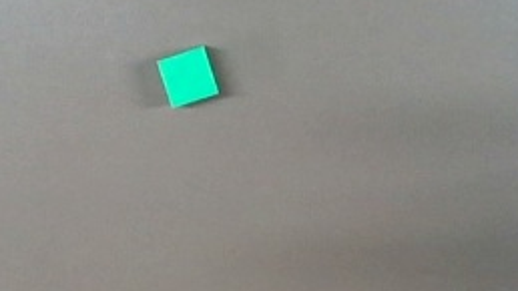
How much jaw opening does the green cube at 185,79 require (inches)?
Close to 1.5 inches.
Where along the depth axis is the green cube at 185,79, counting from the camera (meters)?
Close to 0.546 meters.
